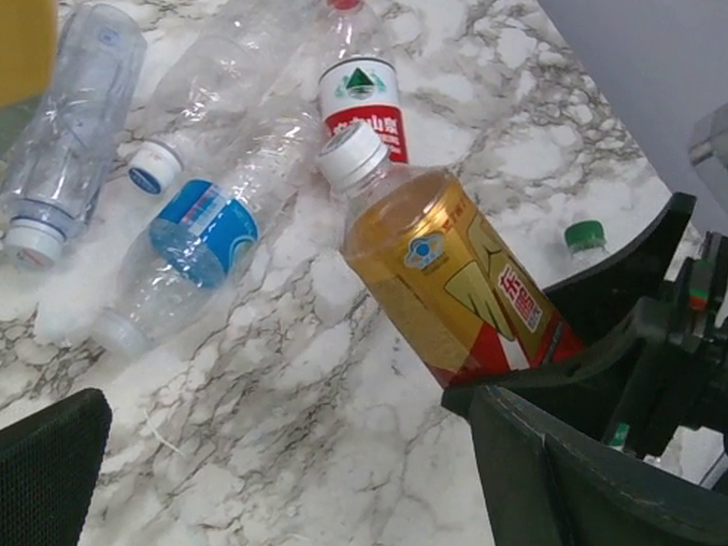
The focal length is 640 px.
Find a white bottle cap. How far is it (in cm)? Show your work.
Pixel: (353, 152)
Edges: (323, 175), (377, 135)
Size in pixels = √((377 - 323)² + (175 - 135)²) = 67 px
Actual size ≈ 3.0 cm
Distance from the camera = focal length × actual size / size in pixels = 640 × 3.0 / 67 = 28.7 cm
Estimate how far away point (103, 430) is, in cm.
14.8
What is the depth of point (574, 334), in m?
0.335
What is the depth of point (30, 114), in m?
0.362
